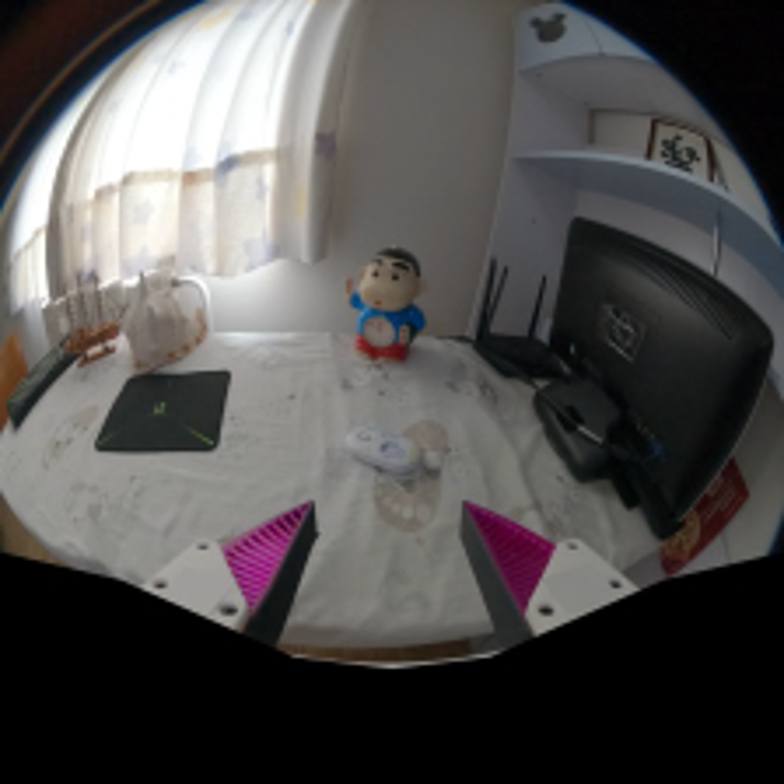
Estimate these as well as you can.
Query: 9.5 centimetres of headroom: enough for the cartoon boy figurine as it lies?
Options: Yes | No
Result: No
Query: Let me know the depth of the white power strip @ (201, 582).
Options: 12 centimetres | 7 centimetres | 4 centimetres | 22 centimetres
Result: 7 centimetres
